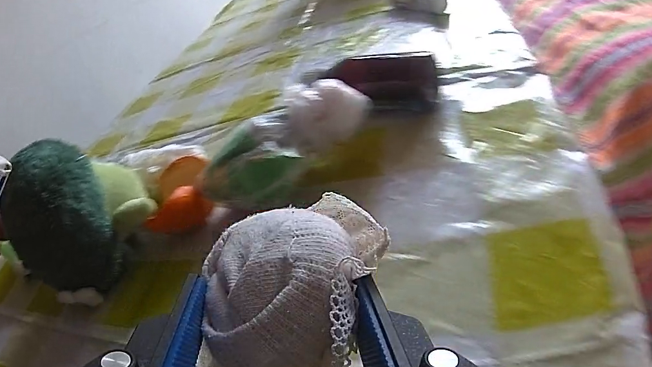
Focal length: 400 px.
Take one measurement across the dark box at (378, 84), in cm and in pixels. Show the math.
Real size ≈ 4.2 cm
Endpoints: (378, 54), (378, 110)
Size in pixels = 110 - 54 = 56 px
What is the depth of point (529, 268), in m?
0.151
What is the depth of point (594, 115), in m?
0.232
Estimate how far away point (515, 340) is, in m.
0.131
